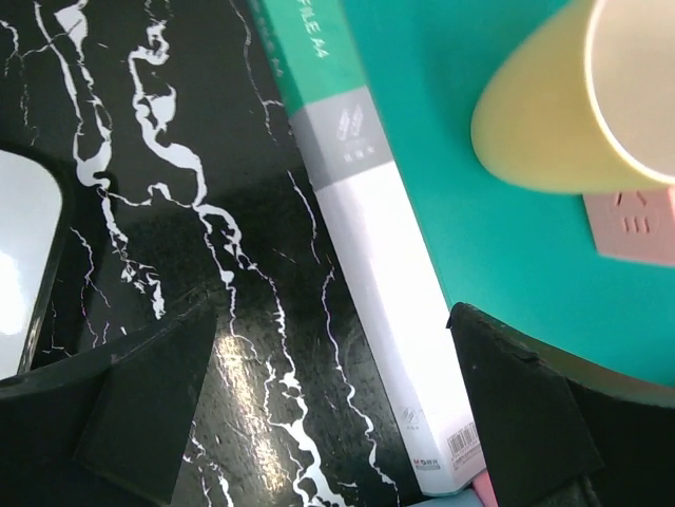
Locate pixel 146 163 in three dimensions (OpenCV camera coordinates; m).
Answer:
(-0.105, -0.051, 0.222)

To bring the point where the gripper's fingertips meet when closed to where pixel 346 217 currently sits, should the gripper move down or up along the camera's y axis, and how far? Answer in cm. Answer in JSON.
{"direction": "up", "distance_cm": 4.1}

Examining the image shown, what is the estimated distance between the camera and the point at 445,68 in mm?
231

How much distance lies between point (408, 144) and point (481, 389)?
14.9cm

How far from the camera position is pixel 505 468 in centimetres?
10.4

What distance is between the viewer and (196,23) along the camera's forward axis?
221 mm

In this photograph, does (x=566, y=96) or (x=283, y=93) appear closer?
(x=566, y=96)

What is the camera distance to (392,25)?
0.226 metres

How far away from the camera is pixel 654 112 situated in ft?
0.469

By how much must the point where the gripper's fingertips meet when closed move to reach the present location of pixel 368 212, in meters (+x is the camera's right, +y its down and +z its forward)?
(0.018, -0.043, 0.074)

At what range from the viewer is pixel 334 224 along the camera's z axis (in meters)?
0.223

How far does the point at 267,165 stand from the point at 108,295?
0.113 metres

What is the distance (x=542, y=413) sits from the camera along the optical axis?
86 millimetres

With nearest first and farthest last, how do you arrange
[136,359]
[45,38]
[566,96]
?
[136,359]
[566,96]
[45,38]

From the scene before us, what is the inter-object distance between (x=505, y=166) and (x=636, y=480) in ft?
0.549

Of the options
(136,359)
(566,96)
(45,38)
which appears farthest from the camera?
(45,38)

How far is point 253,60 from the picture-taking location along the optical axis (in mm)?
225

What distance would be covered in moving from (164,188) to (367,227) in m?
0.113

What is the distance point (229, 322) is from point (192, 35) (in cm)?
15.8

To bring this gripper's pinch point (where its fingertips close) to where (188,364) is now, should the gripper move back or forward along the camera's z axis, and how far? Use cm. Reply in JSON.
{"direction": "back", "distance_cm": 2.6}

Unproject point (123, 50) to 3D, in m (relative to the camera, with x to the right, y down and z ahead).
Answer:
(-0.115, -0.111, 0.218)

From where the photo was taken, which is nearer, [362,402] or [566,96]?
[566,96]

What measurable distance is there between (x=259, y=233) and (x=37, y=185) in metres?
0.106

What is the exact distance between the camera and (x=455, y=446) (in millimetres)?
237

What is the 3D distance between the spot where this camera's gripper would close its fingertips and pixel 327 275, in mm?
86

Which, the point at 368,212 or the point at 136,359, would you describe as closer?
the point at 136,359

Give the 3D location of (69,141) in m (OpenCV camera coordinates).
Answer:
(-0.145, -0.062, 0.218)
